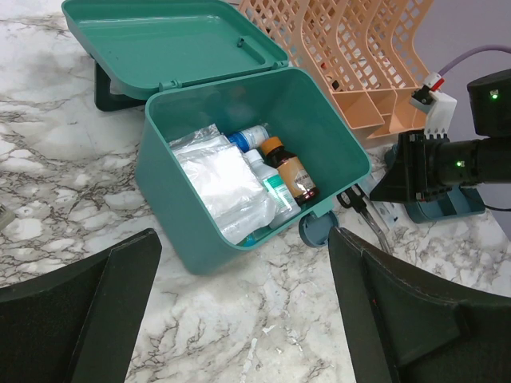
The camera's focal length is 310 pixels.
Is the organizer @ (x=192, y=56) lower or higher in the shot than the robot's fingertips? Higher.
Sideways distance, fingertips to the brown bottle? Right 1.6 inches.
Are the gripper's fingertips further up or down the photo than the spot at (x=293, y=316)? Up.
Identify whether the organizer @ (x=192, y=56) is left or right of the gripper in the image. Left.
